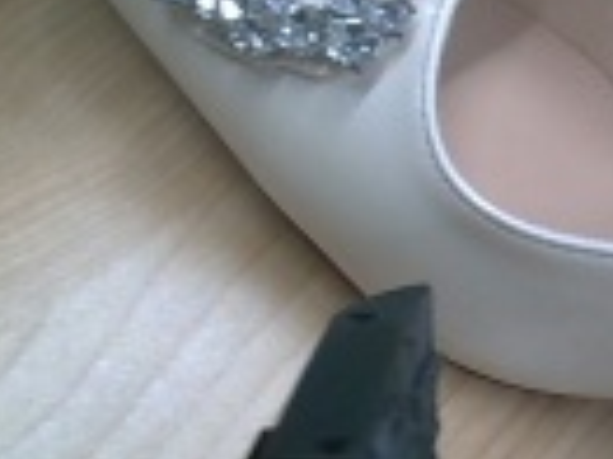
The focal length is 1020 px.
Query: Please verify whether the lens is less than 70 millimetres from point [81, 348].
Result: no
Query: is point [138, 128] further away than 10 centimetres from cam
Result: yes
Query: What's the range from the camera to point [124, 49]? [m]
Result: around 0.203 metres
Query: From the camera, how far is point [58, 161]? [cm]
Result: around 18.9 centimetres
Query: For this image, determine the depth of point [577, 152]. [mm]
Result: around 184 millimetres
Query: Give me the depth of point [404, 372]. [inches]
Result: around 3.6 inches
